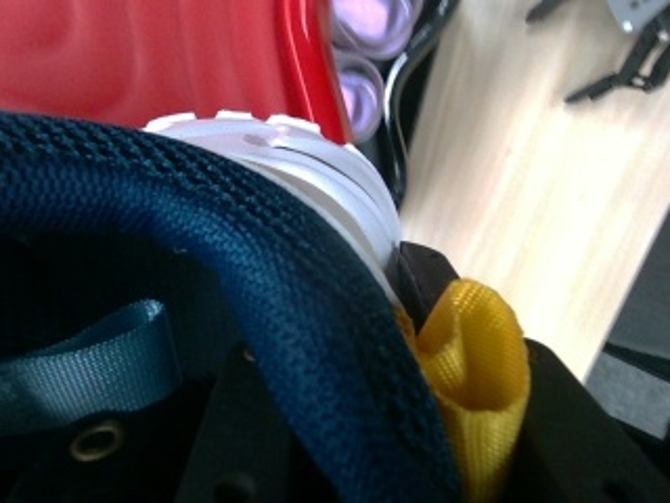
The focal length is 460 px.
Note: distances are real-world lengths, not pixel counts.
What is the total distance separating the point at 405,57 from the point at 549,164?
0.611ft

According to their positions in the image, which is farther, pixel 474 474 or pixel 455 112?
pixel 455 112

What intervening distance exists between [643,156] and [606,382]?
802 millimetres

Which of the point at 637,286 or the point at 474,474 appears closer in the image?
the point at 474,474

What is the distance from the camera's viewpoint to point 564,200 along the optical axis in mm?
443

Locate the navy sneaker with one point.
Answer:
[195,294]

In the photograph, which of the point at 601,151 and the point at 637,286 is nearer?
the point at 601,151

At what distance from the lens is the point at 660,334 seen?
20.62 inches

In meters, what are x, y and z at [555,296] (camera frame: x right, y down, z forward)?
(0.220, 0.045, 0.458)

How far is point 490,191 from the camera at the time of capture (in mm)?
459

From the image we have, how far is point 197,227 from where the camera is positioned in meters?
0.063

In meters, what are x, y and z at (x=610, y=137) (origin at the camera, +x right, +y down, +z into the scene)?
(0.255, -0.106, 0.426)

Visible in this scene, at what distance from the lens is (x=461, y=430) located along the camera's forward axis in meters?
0.061

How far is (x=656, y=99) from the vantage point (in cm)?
41.1

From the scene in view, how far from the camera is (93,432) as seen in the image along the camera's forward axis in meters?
0.060

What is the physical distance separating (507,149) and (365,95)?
17.7 centimetres

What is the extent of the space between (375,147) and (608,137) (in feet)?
0.745

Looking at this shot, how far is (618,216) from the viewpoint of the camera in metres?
0.433
